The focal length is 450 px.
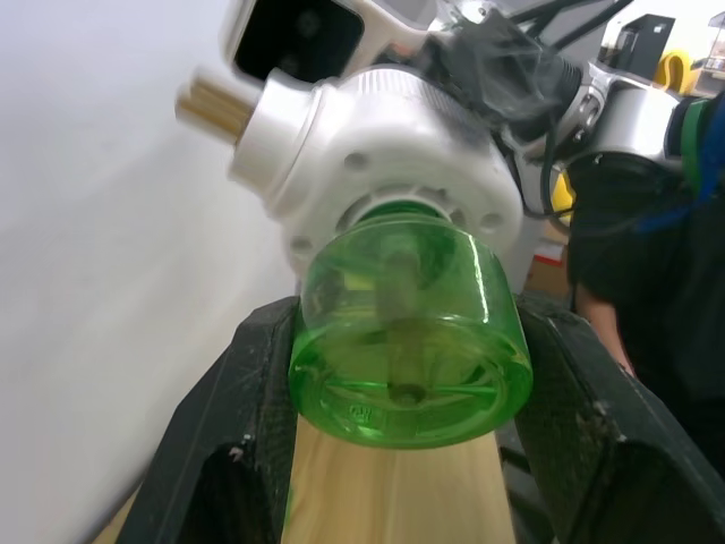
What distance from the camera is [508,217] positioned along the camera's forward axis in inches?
4.60

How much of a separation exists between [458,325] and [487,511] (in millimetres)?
381

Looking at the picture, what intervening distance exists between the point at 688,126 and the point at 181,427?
27.6 cm

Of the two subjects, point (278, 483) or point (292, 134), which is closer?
point (278, 483)

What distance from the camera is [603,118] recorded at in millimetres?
235

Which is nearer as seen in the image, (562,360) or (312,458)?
(562,360)

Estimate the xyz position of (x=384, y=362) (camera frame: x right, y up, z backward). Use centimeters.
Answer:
(0.4, -1.5, -7.5)

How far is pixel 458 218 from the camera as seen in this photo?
0.382 feet

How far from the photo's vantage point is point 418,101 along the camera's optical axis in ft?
0.352

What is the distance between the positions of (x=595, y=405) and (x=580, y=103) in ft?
0.676

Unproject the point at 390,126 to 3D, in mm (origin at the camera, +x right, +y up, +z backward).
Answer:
(6, 32, -99)

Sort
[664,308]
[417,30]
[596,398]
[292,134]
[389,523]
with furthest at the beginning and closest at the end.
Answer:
1. [664,308]
2. [389,523]
3. [417,30]
4. [292,134]
5. [596,398]

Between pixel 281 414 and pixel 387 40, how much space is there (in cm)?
11.7

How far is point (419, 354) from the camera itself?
7.4 cm

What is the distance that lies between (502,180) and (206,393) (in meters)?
0.085

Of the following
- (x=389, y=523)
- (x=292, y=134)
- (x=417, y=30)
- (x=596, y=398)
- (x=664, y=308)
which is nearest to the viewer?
(x=596, y=398)

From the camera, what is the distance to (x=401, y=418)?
84 mm

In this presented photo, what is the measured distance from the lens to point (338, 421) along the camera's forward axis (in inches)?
3.28

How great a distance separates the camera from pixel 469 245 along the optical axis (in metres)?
0.085

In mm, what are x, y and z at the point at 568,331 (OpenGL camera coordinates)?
(34, -10, -74)

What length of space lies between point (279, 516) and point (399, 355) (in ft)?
0.101

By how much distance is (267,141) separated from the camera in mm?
100

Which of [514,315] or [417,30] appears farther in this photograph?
[417,30]
